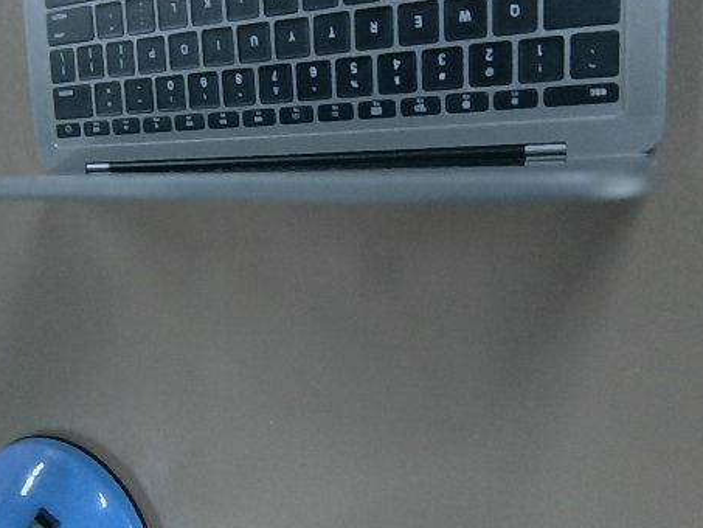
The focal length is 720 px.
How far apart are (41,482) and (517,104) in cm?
33.0

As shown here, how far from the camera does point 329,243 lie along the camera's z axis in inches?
12.95

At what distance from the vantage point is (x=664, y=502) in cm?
28.8

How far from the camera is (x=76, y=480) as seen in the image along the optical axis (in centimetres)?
39.7

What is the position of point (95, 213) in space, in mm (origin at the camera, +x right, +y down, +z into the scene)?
(-137, -27, 382)

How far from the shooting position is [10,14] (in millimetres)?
384

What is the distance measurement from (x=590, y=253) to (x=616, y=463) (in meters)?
0.086

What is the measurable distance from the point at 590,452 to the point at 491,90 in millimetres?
152

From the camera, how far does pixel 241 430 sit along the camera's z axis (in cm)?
36.5

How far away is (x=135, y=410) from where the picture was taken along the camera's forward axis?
39.1 centimetres

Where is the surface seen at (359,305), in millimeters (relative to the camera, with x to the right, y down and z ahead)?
(3, 19, 328)

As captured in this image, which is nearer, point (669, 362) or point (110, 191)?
point (669, 362)

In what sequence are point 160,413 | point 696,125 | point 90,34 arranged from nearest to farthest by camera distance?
1. point 696,125
2. point 90,34
3. point 160,413

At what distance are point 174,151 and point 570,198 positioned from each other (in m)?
0.184

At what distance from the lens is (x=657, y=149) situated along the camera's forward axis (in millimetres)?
269

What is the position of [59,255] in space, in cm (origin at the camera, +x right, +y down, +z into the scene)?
(-16.3, -0.5, 39.6)

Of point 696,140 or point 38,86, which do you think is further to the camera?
point 38,86

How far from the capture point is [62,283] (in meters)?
0.398

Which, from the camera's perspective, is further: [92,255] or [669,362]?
[92,255]

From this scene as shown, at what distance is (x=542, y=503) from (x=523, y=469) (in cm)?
1.6

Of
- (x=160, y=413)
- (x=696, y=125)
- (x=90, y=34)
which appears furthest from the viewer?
(x=160, y=413)

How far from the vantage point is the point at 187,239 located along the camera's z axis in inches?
14.20

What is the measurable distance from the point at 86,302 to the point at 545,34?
0.273 meters
